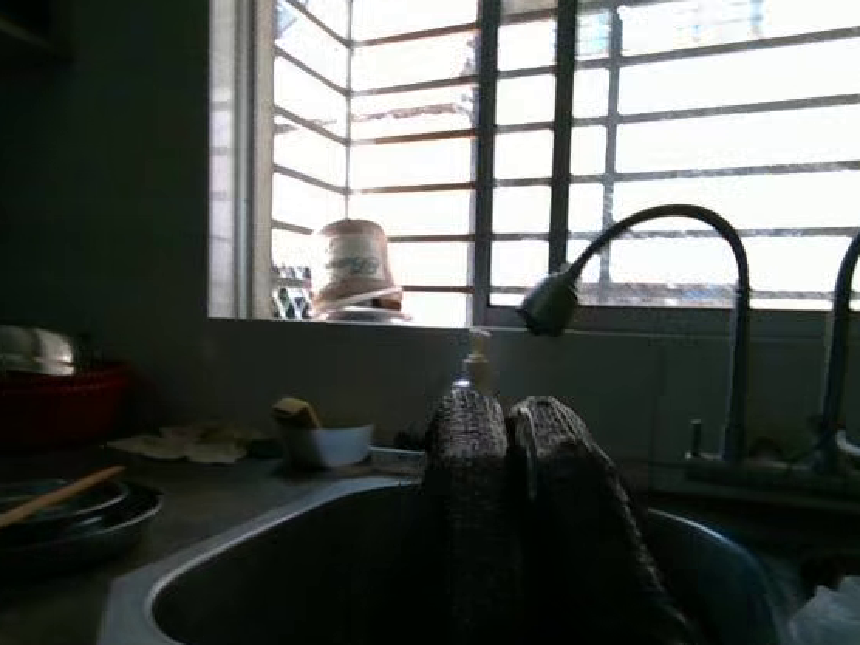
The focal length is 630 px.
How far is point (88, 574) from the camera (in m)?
0.47
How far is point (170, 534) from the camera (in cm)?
56.3
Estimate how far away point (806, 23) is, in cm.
76.8
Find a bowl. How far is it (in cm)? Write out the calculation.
Position in the image: (314, 447)
Endpoints: (284, 445), (368, 446)
Size in the image = sqrt((368 - 284)^2 + (446 - 445)^2) = 84 px
Real size ≈ 10.8 cm
Depth = focal length * real size / size in the image = 630 * 10.8 / 84 = 81.0 cm
